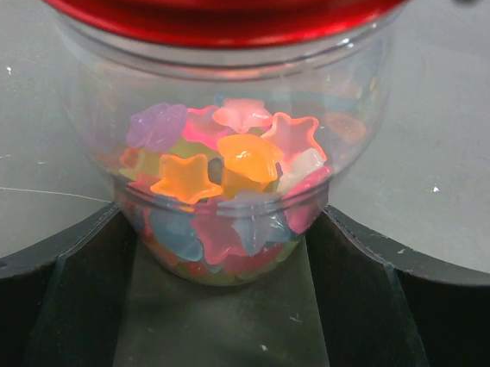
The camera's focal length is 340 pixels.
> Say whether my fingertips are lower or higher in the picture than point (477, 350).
Higher
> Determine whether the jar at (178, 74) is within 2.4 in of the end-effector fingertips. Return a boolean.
False
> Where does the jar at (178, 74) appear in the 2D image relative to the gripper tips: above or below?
Above
